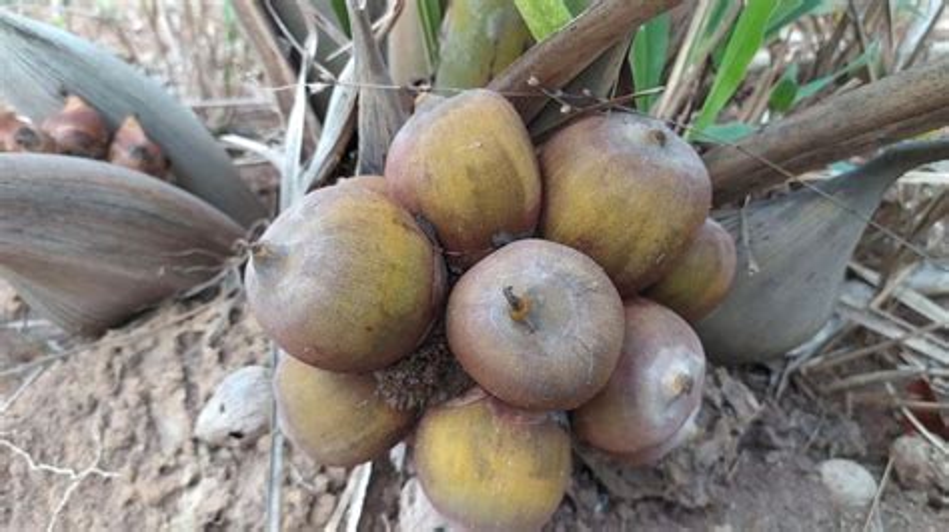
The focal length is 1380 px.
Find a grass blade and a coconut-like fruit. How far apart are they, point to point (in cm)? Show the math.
Grass blade: at (649, 59), depth: about 54.9 cm
Coconut-like fruit: at (345, 281), depth: about 43.7 cm
Offset in the image plane: about 14.0 cm
Depth offset = 54.9 - 43.7 = 11.2 cm
Distance = sqrt(offset in the image plane^2 + depth offset^2) = sqrt(14.0^2 + 11.2^2) = 17.9 cm
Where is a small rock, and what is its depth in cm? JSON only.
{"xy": [237, 409], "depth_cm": 56.5}
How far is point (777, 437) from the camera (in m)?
0.593
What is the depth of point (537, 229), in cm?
47.9
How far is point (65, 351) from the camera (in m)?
0.620
